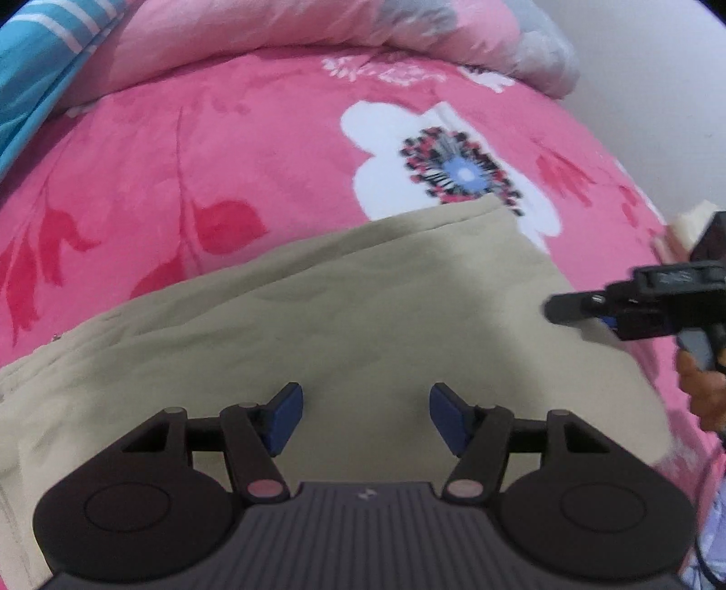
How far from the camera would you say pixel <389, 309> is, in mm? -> 209 mm.
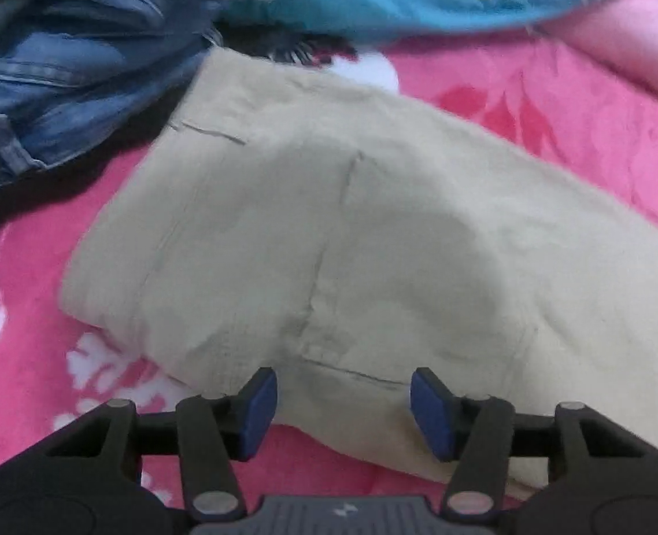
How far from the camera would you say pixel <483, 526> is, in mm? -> 58 mm.
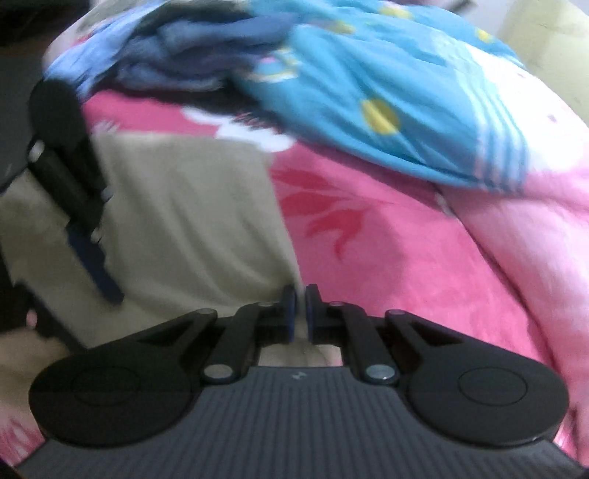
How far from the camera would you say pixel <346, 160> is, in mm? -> 369 mm.
